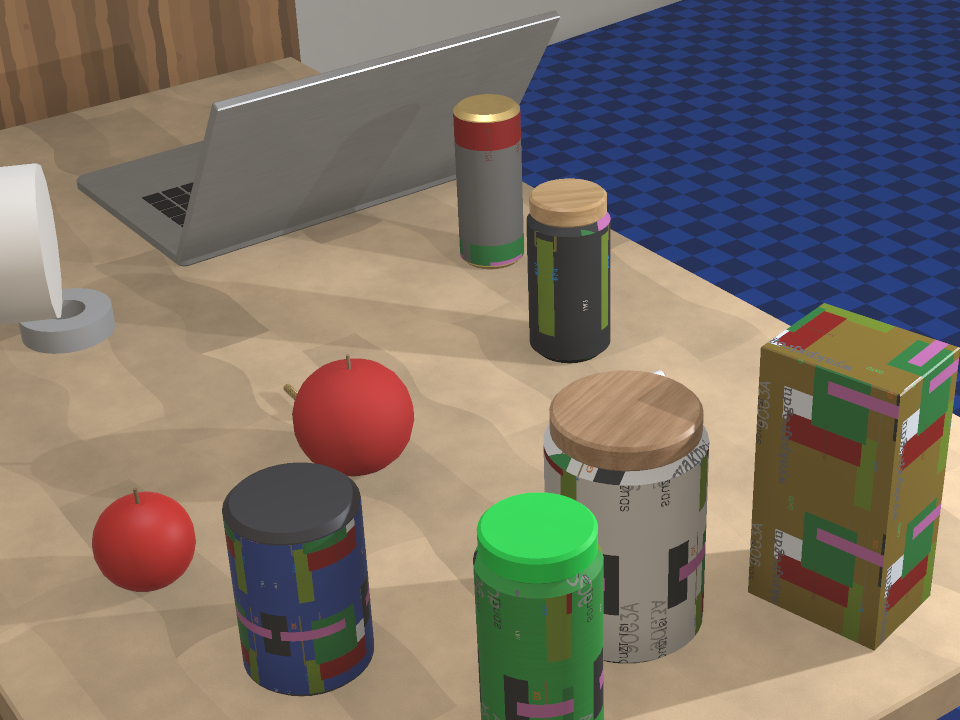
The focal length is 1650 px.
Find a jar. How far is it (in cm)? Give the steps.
Position in the image: (539, 610)
Endpoints: (475, 606), (603, 606)
Apparent span = 603 − 475 = 128 px
Actual span ≈ 6.2 cm
Depth = focal length × actual span / apparent span = 1650 × 6.2 / 128 = 79.9 cm
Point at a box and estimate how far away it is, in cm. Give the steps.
Position in the image: (850, 471)
Endpoints: (826, 628), (864, 316)
Apparent span = √((864 − 826)² + (628 − 316)²) = 314 px
Actual span ≈ 17.9 cm
Depth = focal length × actual span / apparent span = 1650 × 17.9 / 314 = 94.1 cm
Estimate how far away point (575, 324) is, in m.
1.19
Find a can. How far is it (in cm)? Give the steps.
Position in the image: (489, 180)
Endpoints: (486, 94), (491, 268)
Apparent span = √((491 − 486)² + (268 − 94)²) = 174 px
Actual span ≈ 14.0 cm
Depth = focal length × actual span / apparent span = 1650 × 14.0 / 174 = 132.8 cm
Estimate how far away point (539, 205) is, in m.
1.16
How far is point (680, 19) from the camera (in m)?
4.58
